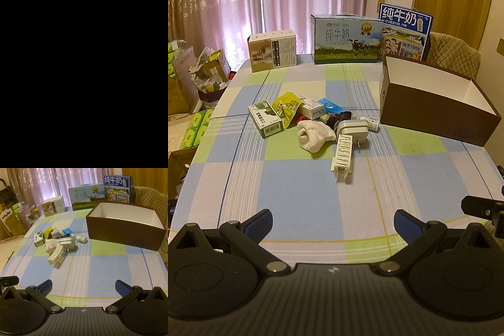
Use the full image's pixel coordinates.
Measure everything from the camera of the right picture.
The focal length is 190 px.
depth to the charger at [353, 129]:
38.2 centimeters
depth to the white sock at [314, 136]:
37.3 centimeters
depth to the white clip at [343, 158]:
34.7 centimeters
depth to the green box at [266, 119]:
42.9 centimeters
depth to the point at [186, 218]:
28.5 centimeters
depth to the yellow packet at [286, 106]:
46.1 centimeters
